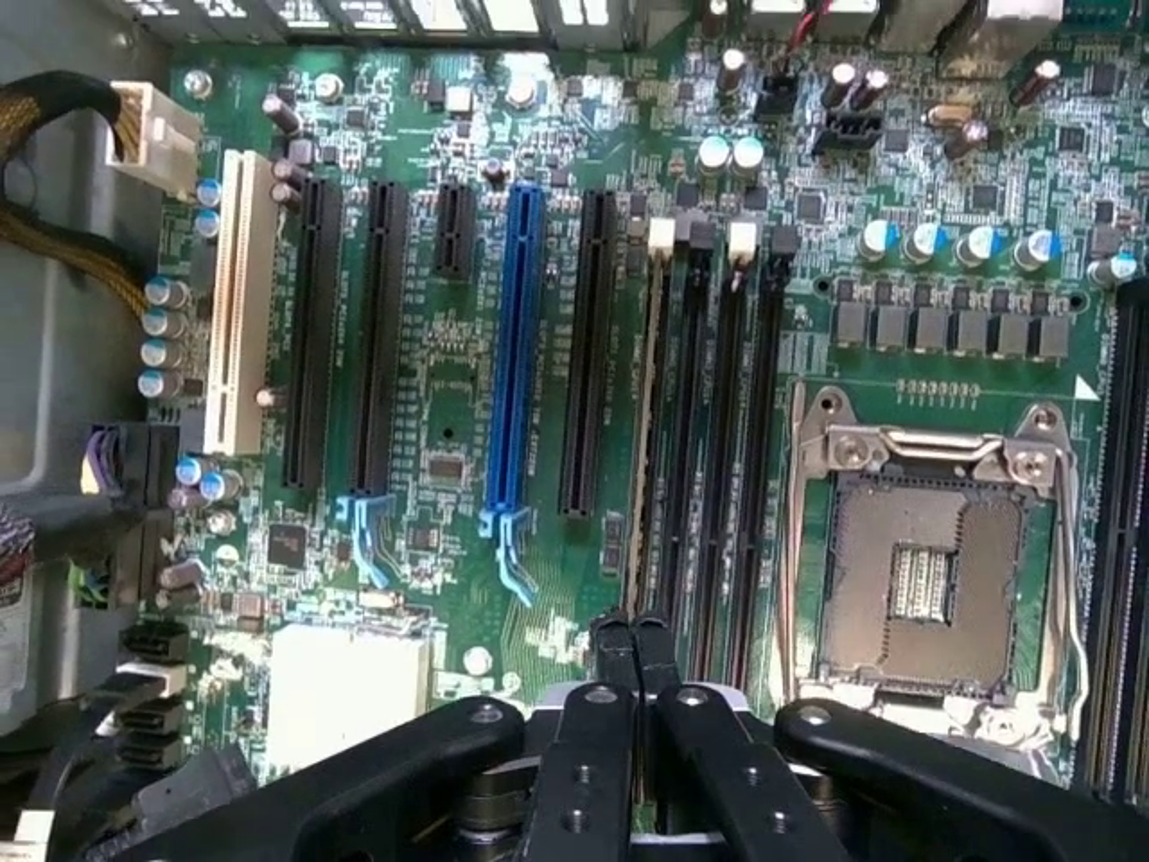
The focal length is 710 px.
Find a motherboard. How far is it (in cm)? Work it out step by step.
Pixel: (711, 333)
Edge pixels: (144, 391), (1104, 396)
Size in pixels = √((1104 − 144)² + (396 − 391)²) = 960 px
Real size ≈ 27.0 cm
Distance from the camera = focal length × real size / size in pixels = 710 × 27.0 / 960 = 20.0 cm
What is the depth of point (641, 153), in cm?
20.0
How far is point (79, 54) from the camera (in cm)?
19.2
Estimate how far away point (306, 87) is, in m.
0.210
